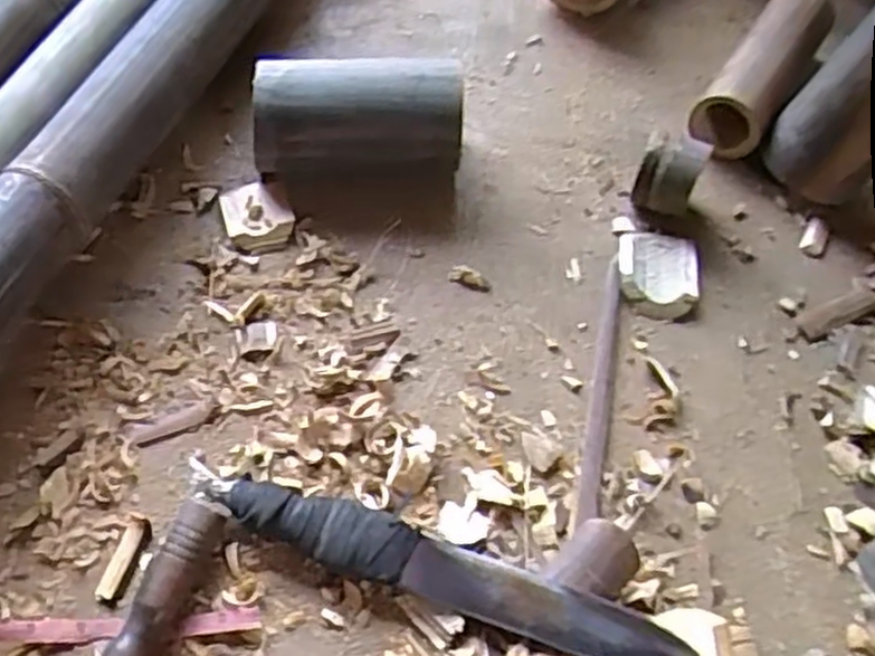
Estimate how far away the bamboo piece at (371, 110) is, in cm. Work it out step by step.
Opposite edges: (252, 119), (463, 116)
Real size: about 14.8 cm
Size in pixels = sqrt((463 - 252)^2 + (119 - 116)^2) = 211 px
Focal length: about 830 px
Depth = focal length * real size / size in pixels = 830 * 14.8 / 211 = 58.2 cm
